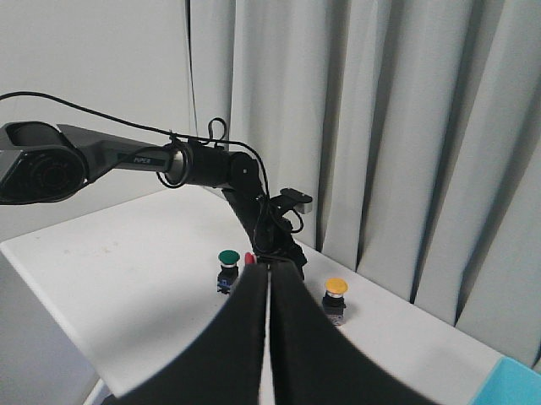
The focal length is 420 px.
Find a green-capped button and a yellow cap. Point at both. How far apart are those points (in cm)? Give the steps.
Green-capped button: pixel (228, 256), depth ≈ 75.5 cm
Yellow cap: pixel (335, 286), depth ≈ 70.6 cm
Offset in the image plane ≈ 19.0 cm
Depth offset = 75.5 − 70.6 = 4.9 cm
Distance = √(offset in the image plane² + depth offset²) = √(19.0² + 4.9²) = 19.6 cm
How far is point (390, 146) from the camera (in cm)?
72.0
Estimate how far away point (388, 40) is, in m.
0.671
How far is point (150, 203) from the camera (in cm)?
104.6
